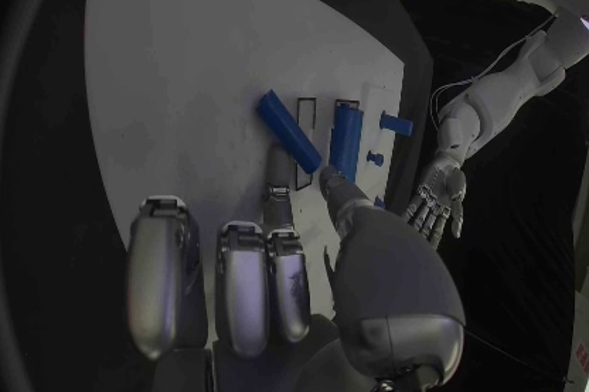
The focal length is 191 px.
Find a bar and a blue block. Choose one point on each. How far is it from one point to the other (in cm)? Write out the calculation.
Bar: at (289, 129), depth ≈ 12.1 cm
Blue block: at (346, 132), depth ≈ 15.6 cm
Difference in the image plane ≈ 4.5 cm
Depth difference = 15.6 - 12.1 = 3.5 cm
Total distance = sqrt(difference in the image plane^2 + depth difference^2) = sqrt(4.5^2 + 3.5^2) = 5.7 cm
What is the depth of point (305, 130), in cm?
14.4
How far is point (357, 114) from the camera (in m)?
0.15
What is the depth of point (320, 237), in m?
0.22
